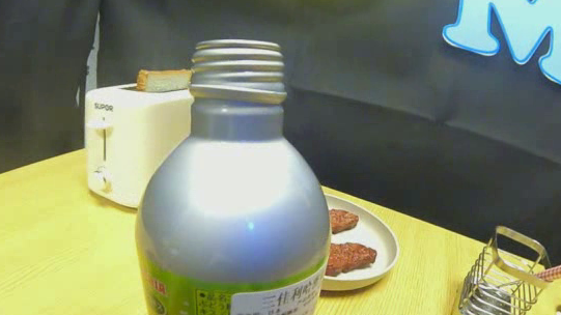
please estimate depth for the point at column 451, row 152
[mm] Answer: 559 millimetres
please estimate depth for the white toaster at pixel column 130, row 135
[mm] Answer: 385 millimetres
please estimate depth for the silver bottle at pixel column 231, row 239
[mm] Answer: 77 millimetres
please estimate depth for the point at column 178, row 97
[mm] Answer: 421 millimetres
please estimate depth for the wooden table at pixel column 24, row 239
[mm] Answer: 320 millimetres
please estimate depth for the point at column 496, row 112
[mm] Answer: 508 millimetres
